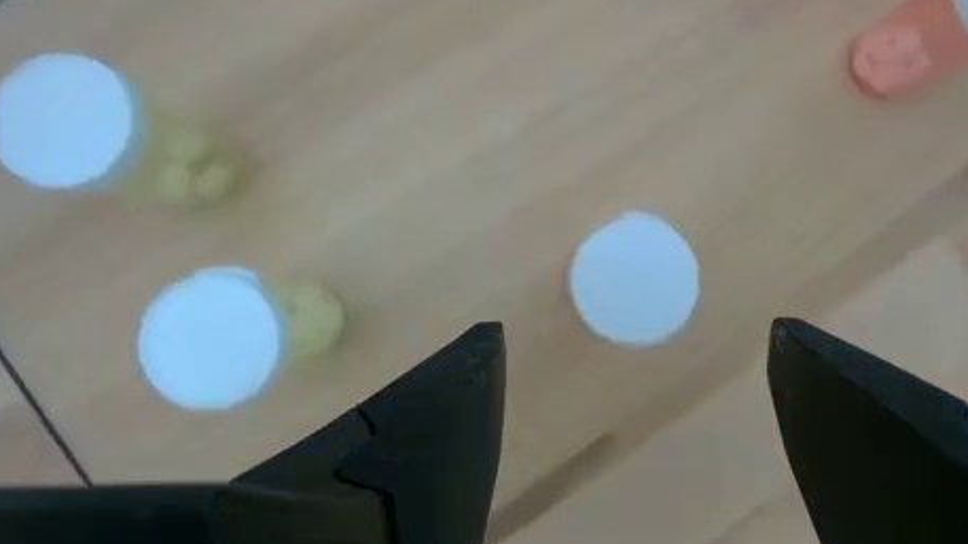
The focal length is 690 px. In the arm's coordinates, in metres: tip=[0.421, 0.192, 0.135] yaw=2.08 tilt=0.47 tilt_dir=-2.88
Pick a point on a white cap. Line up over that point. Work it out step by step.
White cap: at (634, 278)
Going straight down, the gripper lands at: (611, 344)
Offset right in the image ≈ 0.005 m
Offset up in the image ≈ 0.012 m
Image right, in the arm's axes = (cos(yaw), sin(yaw)) = (cos(2.08), sin(2.08)) = (-0.487, 0.873)
Image up, in the arm's axes = (-sin(yaw), cos(yaw)) = (-0.873, -0.487)
Move = offset right × image right + offset up × image up = 0.005 × (-0.487, 0.873) + 0.012 × (-0.873, -0.487) = (-0.013, -0.001) m
Target = tip + move = (0.421, 0.192) + (-0.013, -0.001) = (0.408, 0.191) m
Length of the move = √((-0.013)² + (-0.001)²) = 0.013 m
Lined up to begin with (within 0.02 m)? 0.013 < 0.02, so yes
